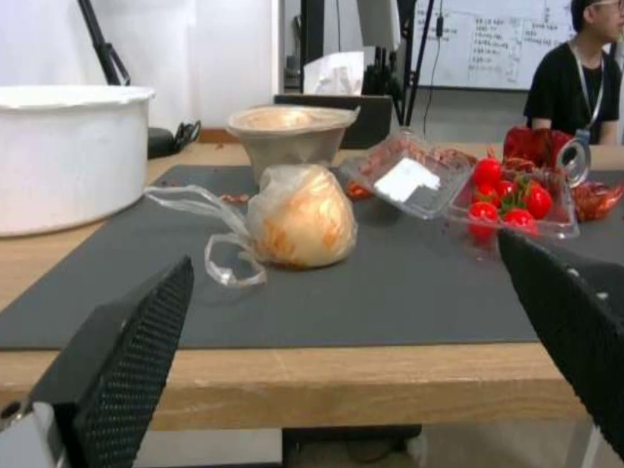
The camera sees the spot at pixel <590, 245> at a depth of 34.5 centimetres.
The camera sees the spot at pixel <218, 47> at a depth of 72.0 centimetres.
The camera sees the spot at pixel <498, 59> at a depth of 250.7 centimetres.
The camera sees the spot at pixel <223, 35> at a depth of 71.5 centimetres.
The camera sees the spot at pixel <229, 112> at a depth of 75.5 centimetres.
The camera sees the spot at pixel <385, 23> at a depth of 130.4 centimetres.
